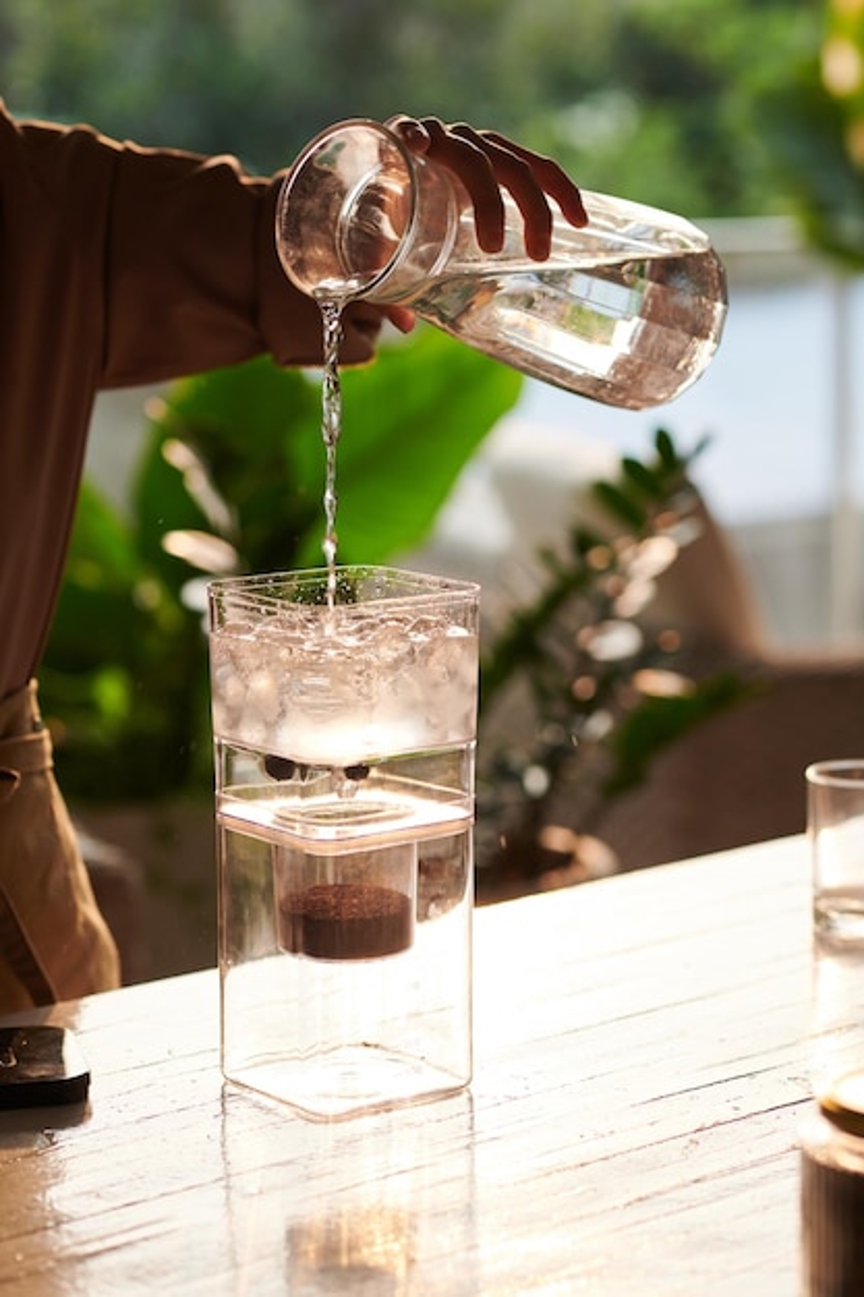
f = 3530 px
From where the picture was taken, the glass carafe at x=504, y=299 is about 1.69 m away.
The spot at x=421, y=1020 and the spot at x=204, y=1084 are 0.10 m apart.
Relative to the camera, the spot at x=421, y=1020 sits at a depth of 1.56 m.
